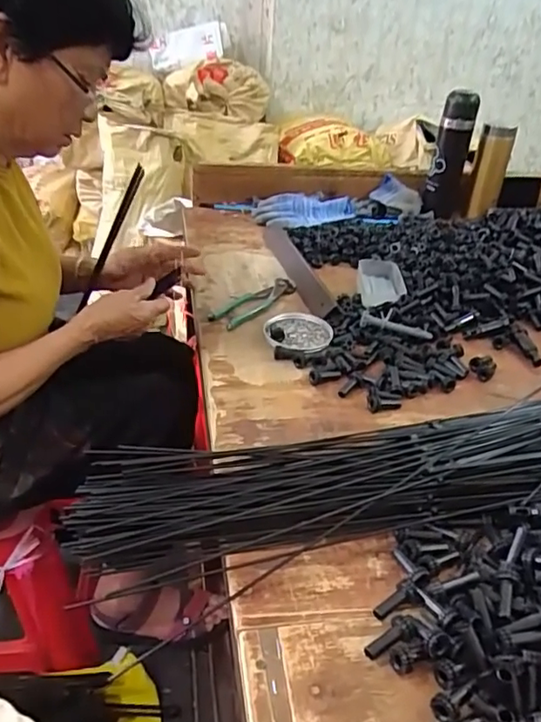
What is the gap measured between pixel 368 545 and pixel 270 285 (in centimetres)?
47.4

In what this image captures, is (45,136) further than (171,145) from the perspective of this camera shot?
No

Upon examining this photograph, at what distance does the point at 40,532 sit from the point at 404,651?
696 millimetres

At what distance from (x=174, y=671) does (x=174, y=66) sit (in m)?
2.046

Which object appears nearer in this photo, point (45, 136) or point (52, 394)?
point (45, 136)

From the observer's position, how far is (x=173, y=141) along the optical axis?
198.5 cm

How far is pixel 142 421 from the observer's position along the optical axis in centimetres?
80.2

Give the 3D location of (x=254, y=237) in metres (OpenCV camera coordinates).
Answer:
(-0.029, -0.223, 1.039)

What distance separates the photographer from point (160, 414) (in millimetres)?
808

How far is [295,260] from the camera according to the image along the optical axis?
95.0 centimetres

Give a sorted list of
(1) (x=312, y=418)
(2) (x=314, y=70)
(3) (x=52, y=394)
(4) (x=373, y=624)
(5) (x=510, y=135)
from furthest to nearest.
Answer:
(2) (x=314, y=70)
(5) (x=510, y=135)
(3) (x=52, y=394)
(1) (x=312, y=418)
(4) (x=373, y=624)

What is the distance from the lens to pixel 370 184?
114.8cm

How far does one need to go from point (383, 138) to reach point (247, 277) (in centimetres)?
141.9

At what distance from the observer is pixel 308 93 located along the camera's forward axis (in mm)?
2481

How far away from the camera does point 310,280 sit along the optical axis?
0.893m

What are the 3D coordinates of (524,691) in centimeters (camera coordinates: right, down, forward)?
(17.0, 22.2, 38.5)

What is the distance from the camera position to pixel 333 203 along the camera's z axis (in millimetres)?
1107

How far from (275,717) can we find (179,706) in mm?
814

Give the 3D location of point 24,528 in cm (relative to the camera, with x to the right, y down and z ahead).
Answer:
(-38.5, 26.2, 88.8)

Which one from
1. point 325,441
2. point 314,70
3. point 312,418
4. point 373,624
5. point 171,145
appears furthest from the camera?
point 314,70

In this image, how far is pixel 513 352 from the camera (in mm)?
763

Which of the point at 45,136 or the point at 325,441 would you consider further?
the point at 45,136

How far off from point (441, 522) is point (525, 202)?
0.888 meters
